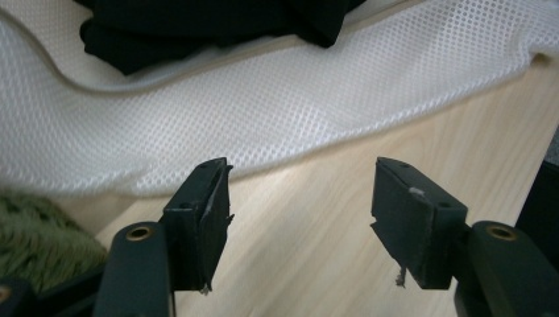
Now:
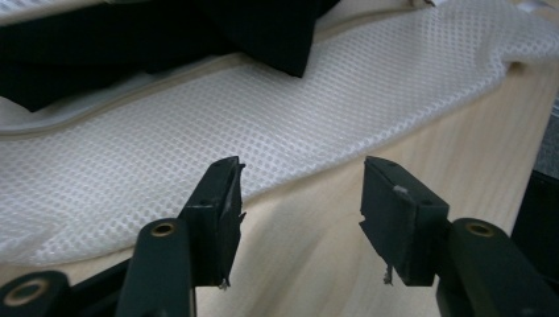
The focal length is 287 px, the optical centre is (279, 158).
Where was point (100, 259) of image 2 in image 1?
hidden
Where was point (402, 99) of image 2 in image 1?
[436, 80]
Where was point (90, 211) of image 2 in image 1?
[175, 156]
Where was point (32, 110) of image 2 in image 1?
[126, 73]
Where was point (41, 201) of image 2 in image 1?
[136, 146]
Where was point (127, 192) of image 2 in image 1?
[204, 143]
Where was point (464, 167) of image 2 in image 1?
[489, 138]
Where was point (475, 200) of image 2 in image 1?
[497, 165]
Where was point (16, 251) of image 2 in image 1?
[121, 182]
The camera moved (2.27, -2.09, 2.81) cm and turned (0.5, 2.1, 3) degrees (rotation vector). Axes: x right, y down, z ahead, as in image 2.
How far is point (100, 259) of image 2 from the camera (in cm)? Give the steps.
Match in image 1: hidden, so can't triangulate
Estimated depth ≈ 12.8 cm
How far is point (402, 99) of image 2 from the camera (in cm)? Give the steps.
Match in image 1: (436, 80)
Lens distortion: small
Without the rotation = (436, 80) rotated by (-0.5, -2.1, -3) degrees = (418, 76)
Shift in y = 76 - 99 = -23 px
Pixels from centre = 76 - 158 = -82 px
Depth = (focal length * move down - pixels from centre * move ahead) / shift = (287 * (-2.09) - (-82) * 2.81) / (-23) = (-599.83 - (-230.42)) / (-23) = -369.41 / (-23) = 16.1 cm
